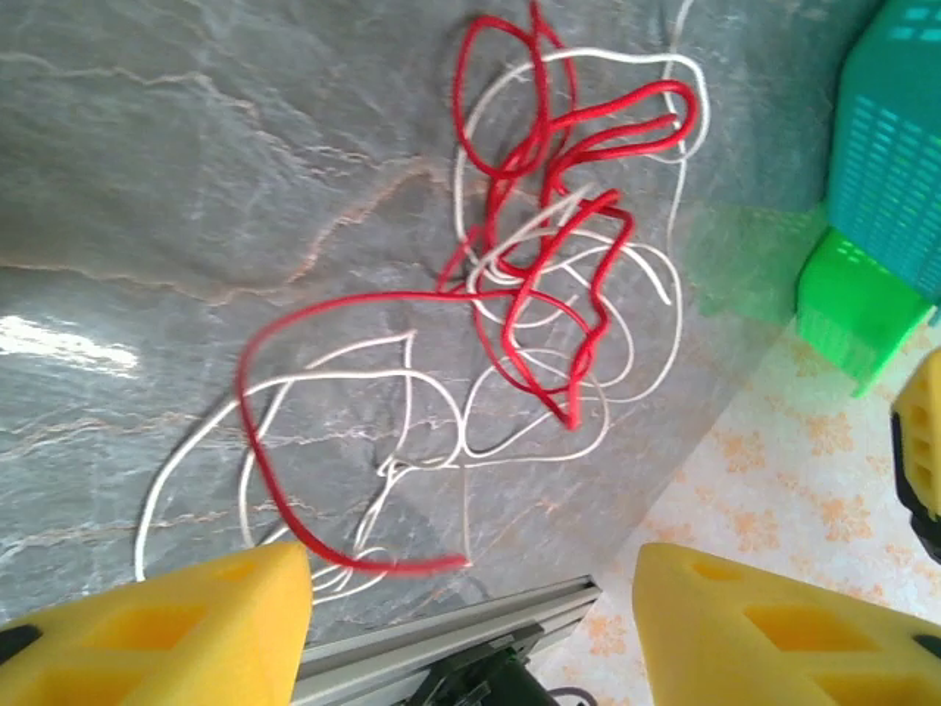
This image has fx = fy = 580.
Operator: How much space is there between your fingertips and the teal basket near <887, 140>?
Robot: The teal basket near <887, 140> is located 34 centimetres from the end effector's fingertips.
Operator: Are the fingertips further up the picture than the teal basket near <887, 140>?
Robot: No.
